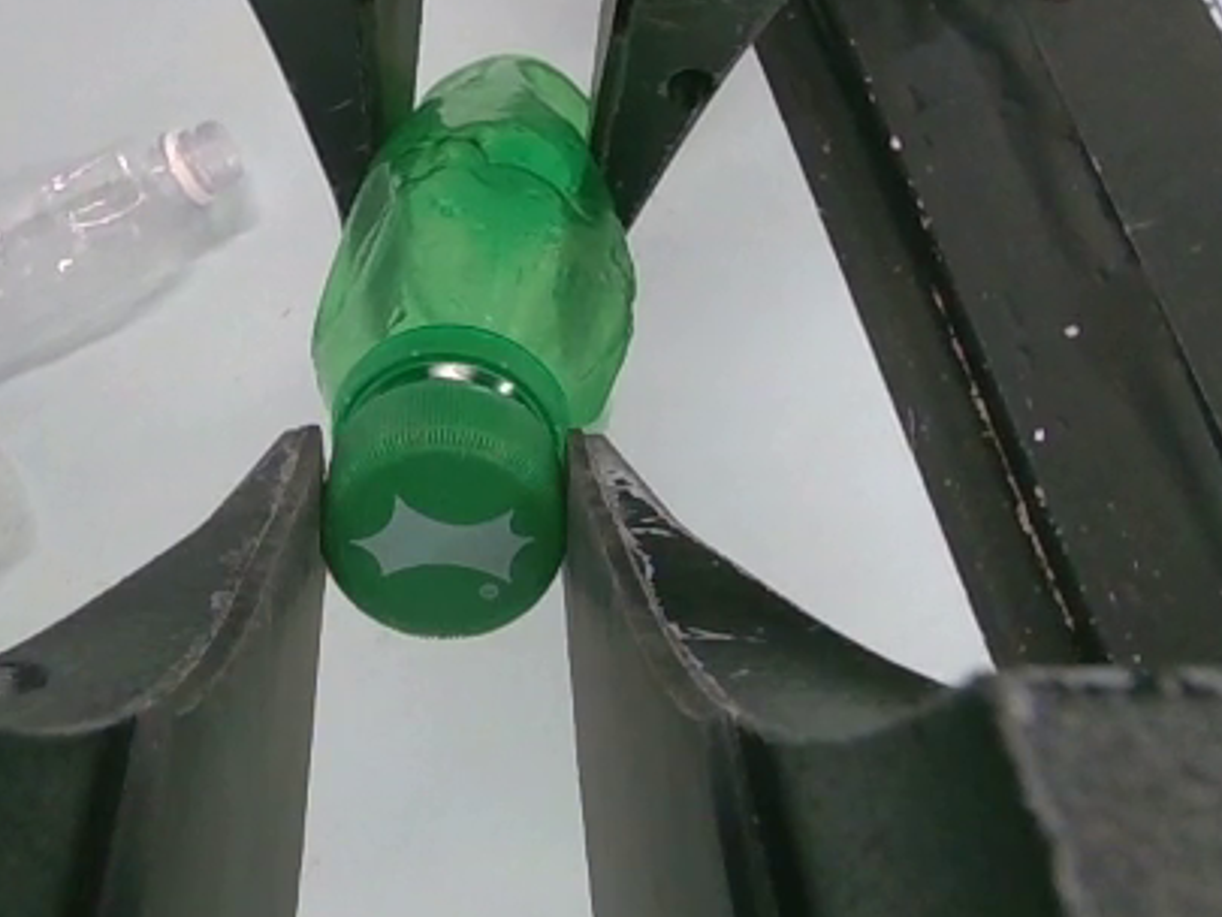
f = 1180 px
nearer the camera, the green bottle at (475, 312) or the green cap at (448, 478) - The green cap.
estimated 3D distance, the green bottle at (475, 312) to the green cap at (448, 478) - 3.1 cm.
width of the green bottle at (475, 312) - 4.8 cm.
